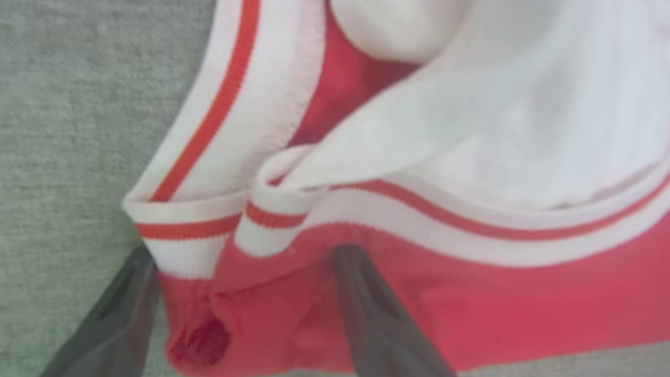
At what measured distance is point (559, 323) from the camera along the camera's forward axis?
0.461 feet

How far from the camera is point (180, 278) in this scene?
0.089 m

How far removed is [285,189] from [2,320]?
0.212 feet

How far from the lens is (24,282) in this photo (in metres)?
0.080

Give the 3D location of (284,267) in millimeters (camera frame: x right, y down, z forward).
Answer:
(-11, 17, 96)

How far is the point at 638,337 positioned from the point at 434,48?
130 millimetres

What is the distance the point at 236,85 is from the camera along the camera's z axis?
0.089 m

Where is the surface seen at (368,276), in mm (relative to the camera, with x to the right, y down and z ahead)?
(7, 18, 92)

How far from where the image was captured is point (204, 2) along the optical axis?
8.8cm

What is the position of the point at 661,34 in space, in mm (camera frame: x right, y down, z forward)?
(82, -39, 126)

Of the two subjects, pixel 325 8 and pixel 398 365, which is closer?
pixel 398 365

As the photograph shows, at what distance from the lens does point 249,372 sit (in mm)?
102

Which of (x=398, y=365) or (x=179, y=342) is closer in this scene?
(x=398, y=365)

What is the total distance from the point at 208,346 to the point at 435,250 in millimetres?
58

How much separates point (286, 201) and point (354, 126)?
1.8cm

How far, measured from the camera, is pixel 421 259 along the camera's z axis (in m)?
0.110

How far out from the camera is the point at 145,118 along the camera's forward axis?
3.37 inches

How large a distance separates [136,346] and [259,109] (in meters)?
0.052

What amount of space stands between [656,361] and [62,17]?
20.6 cm

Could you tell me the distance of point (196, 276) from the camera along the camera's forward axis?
0.090 meters
